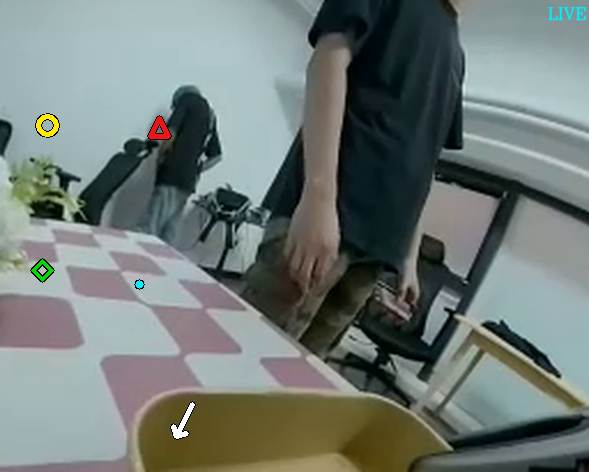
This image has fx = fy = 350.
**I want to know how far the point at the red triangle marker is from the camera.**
About 101.7 inches.

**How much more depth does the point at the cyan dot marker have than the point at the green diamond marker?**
About 2.5 inches.

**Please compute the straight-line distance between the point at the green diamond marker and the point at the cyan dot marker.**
It's about 3.9 inches.

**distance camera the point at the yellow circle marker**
77.2 inches from the camera.

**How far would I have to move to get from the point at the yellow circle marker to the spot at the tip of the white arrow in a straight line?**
About 101.0 inches apart.

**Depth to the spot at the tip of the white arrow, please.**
About 4.1 inches.

